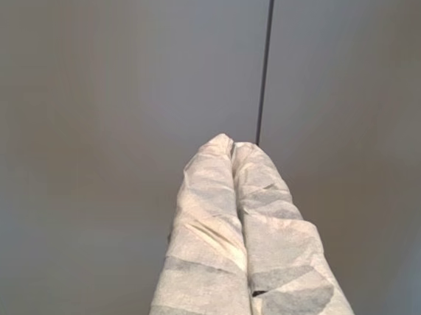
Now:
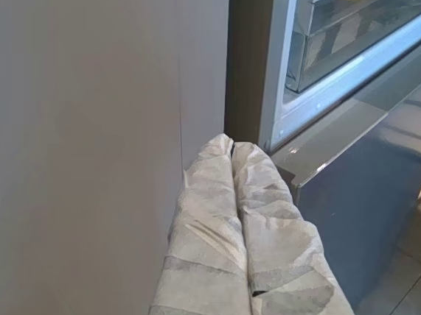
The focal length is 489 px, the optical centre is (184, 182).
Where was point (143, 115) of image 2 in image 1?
[391, 62]
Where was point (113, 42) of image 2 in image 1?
out of view
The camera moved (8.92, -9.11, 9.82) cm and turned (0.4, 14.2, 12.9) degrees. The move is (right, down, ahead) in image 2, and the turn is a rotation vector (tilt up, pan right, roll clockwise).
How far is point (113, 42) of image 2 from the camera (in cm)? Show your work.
In image 1: out of view, so can't triangulate
Depth ≈ 36.7 cm
